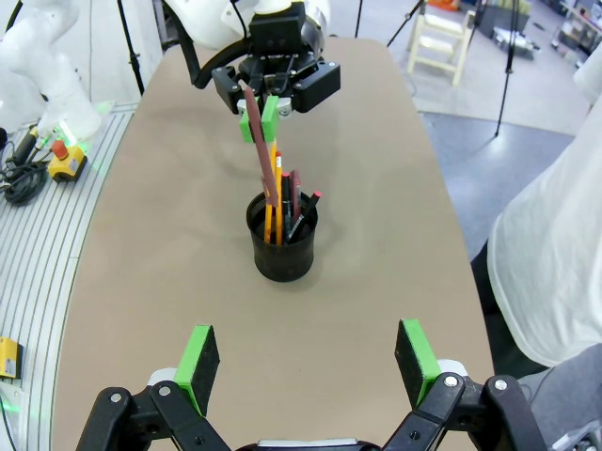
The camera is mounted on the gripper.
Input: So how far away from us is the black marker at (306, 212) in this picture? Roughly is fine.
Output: Looking through the camera, the black marker at (306, 212) is about 41 centimeters away.
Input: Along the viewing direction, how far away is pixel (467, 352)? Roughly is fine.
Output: Relative to the camera, pixel (467, 352) sits at a depth of 40 centimeters.
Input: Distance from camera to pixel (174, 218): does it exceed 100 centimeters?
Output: No
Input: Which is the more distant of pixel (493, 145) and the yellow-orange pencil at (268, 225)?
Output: Comparing how far pixel (493, 145) and the yellow-orange pencil at (268, 225) are from the camera, the farther is pixel (493, 145).
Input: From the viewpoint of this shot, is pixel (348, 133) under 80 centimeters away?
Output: Yes
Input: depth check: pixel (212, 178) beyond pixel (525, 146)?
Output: No
